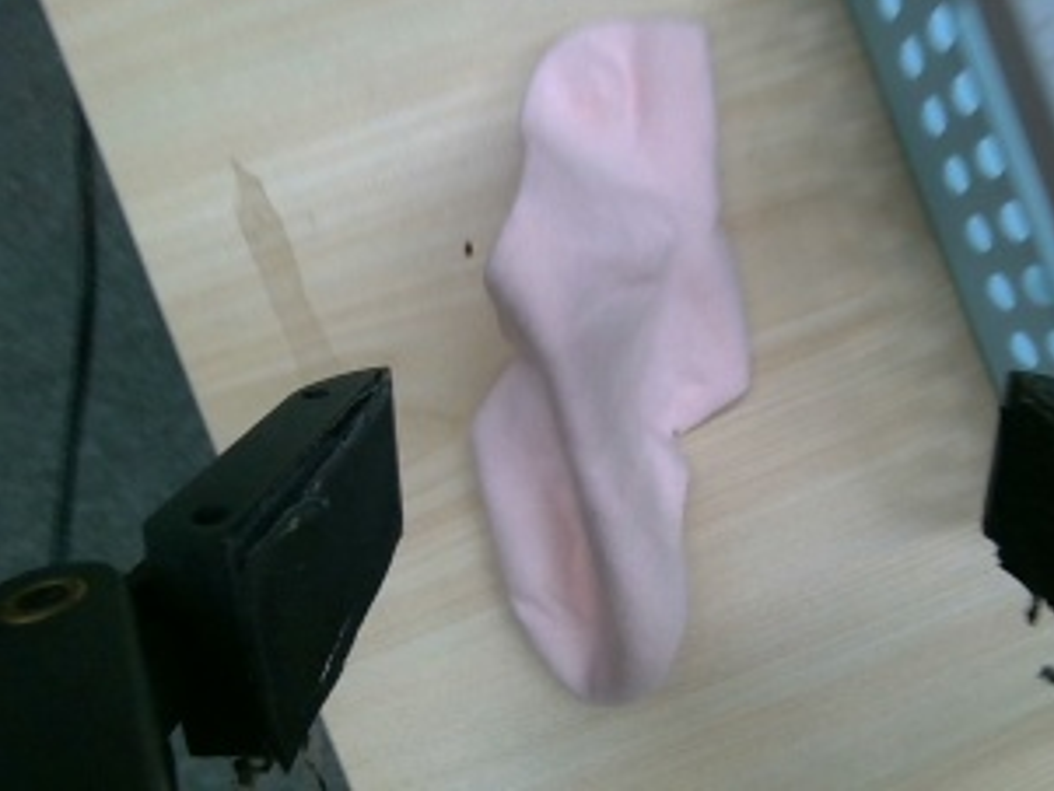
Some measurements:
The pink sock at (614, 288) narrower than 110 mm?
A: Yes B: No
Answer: A
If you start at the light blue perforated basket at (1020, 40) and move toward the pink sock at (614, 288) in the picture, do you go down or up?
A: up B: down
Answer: B
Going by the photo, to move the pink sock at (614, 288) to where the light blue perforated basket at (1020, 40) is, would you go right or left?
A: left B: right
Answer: B
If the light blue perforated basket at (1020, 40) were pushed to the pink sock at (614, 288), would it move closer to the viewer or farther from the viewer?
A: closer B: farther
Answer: B
